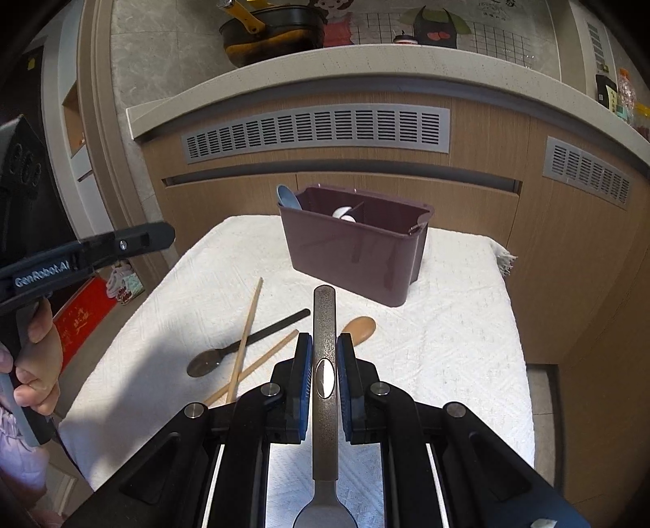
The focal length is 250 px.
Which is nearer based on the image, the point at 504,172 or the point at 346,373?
the point at 346,373

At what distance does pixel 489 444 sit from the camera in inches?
1.82

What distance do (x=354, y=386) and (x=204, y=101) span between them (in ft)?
1.855

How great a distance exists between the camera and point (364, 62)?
0.279 meters

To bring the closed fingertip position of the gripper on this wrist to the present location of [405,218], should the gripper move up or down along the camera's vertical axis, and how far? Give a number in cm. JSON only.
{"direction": "up", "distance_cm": 10.8}

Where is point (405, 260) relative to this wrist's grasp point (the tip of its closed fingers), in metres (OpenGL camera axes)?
(0.084, 0.052, -0.123)

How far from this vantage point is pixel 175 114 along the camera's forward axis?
16.38 inches

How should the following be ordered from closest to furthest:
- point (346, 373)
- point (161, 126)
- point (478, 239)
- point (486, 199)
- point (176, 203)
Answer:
point (346, 373), point (486, 199), point (478, 239), point (161, 126), point (176, 203)

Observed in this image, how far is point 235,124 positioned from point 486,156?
1.590 ft

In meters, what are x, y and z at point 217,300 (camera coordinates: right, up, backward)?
(-0.151, -0.036, -0.335)

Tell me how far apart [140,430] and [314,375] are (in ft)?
0.794

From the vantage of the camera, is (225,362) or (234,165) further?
(234,165)

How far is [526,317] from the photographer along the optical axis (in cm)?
47.5

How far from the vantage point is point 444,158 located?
1.174ft

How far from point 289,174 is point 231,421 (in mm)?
486

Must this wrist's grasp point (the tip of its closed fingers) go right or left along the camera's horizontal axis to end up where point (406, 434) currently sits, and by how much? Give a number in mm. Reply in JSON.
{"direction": "right", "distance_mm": 22}

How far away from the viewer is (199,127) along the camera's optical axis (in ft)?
1.478

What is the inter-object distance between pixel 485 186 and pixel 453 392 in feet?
1.181

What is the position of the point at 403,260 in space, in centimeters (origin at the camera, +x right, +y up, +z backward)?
(8.3, 1.6, -25.1)

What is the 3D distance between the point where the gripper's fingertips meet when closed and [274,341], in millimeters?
159

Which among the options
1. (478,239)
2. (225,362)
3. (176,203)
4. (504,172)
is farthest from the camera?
(176,203)

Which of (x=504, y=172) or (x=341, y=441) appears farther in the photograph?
(x=504, y=172)

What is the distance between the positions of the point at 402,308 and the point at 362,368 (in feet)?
0.705

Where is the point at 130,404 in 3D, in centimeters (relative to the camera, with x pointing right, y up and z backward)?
(-22.9, -15.3, -20.1)

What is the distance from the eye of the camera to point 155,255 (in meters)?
0.670

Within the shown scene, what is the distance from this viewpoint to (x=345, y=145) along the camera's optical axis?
40.2cm

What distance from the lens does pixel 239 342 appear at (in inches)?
10.63
